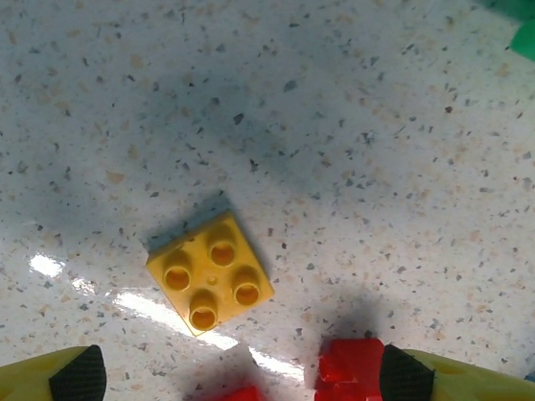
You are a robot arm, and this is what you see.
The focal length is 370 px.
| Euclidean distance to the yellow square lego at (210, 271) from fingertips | 3.6 cm |
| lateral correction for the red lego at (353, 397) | Right |
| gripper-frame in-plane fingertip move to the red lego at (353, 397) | Right by 3.6 cm and down by 3.0 cm |
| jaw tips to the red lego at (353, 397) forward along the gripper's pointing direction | 1.5 cm |
